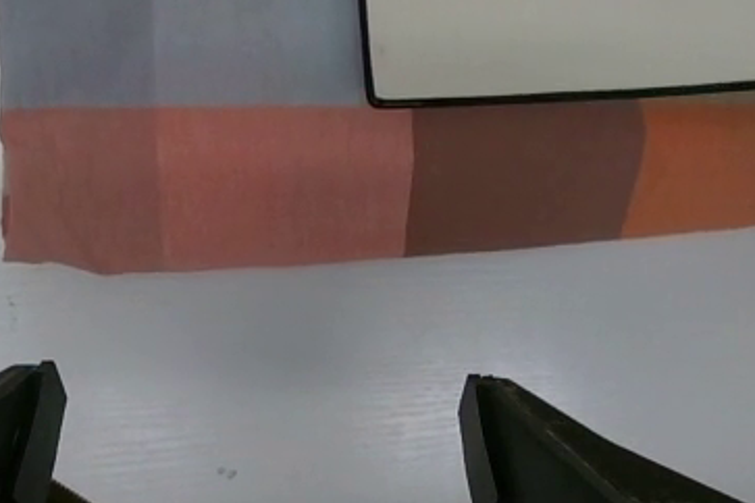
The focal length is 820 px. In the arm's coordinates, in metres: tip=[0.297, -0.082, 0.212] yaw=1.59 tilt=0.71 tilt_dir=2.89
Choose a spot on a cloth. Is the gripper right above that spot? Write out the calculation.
Cloth: pixel (190, 125)
Going straight down, the gripper lands at: (171, 249)
Error right in the picture ≈ 0.008 m
Error up in the picture ≈ 0.049 m
Picture right, in the arm's axes = (cos(yaw), sin(yaw)) = (cos(1.59), sin(1.59)) = (-0.019, 1.000)
Picture up, in the arm's axes = (-sin(yaw), cos(yaw)) = (-1.000, -0.019)
Move = error right * picture right + error up * picture up = 0.008 * (-0.019, 1.000) + 0.049 * (-1.000, -0.019) = (-0.049, 0.007) m
Target = tip + move = (0.297, -0.082) + (-0.049, 0.007) = (0.248, -0.075) m
Length of the move = sqrt((-0.049)^2 + 0.007^2) = 0.049 m
Lined up (within 0.02 m)? 0.049 >= 0.02, so no
